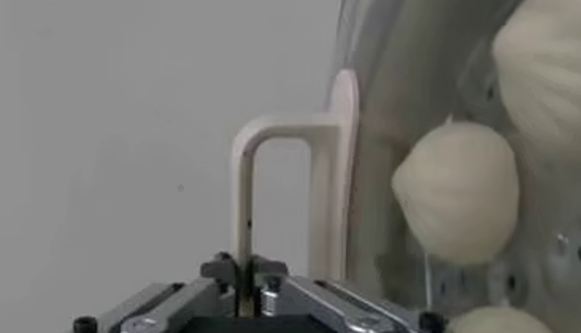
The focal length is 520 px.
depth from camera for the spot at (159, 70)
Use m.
About 0.481 m.
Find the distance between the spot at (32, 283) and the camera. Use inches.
About 20.3 in.
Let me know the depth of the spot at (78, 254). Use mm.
About 515 mm.
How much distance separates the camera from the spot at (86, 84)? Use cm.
About 47.1 cm.
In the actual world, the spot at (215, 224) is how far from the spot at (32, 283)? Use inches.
About 7.9 in.
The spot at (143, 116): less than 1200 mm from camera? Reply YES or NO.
YES.
